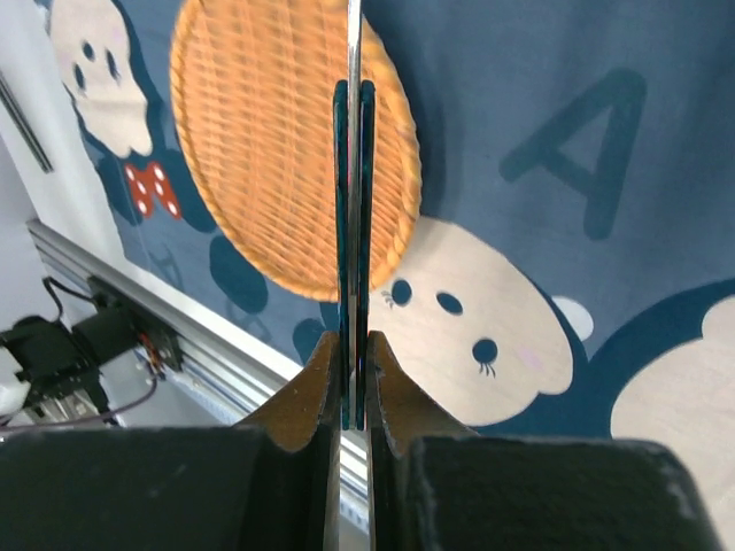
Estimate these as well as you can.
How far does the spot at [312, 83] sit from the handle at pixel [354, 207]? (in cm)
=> 14.0
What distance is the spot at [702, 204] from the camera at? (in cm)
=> 15.0
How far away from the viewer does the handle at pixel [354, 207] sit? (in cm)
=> 10.5
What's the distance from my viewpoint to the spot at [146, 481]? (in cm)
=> 3.2
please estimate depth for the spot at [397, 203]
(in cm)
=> 21.1
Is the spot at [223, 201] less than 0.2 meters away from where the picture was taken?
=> no
